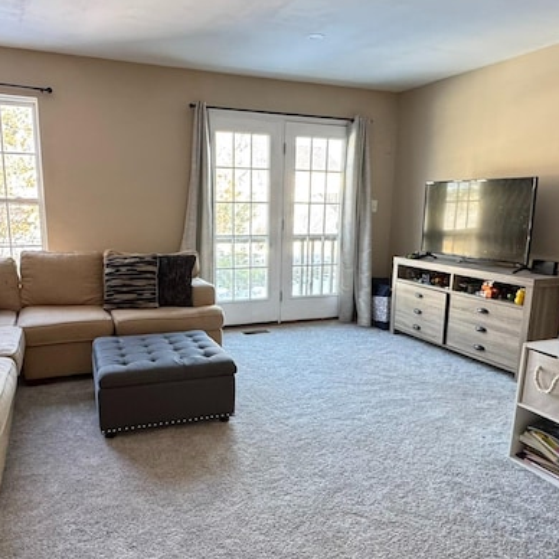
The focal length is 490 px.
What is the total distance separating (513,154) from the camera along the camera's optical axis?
14.5 feet

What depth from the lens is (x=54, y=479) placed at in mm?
2202

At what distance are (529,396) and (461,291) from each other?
195 cm

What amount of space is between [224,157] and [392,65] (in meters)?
1.75

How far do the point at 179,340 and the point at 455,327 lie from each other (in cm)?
249

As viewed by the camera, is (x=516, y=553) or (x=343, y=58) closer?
(x=516, y=553)

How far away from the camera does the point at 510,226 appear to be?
161 inches

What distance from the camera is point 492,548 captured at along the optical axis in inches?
74.0

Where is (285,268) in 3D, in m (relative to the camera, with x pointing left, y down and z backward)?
(-0.06, -0.11, -5.40)

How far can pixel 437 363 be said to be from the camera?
4149 mm

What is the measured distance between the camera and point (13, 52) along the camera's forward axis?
4073mm

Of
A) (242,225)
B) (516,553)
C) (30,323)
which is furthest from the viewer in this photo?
(242,225)

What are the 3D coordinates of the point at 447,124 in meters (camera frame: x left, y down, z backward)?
(-1.64, -1.52, -5.09)

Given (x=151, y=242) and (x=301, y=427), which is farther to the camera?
(x=151, y=242)

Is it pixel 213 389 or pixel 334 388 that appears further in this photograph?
pixel 334 388

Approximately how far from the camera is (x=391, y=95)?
18.7ft

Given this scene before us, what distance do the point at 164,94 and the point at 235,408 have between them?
3114mm

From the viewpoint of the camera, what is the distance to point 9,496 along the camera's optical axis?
2.06m

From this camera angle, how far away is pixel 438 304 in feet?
14.9

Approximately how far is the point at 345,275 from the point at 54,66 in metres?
3.47

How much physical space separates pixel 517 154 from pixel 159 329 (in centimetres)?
333

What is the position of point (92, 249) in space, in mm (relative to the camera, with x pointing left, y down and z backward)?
(1743, -267, -4513)

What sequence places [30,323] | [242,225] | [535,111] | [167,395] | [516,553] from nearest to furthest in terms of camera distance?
[516,553], [167,395], [30,323], [535,111], [242,225]
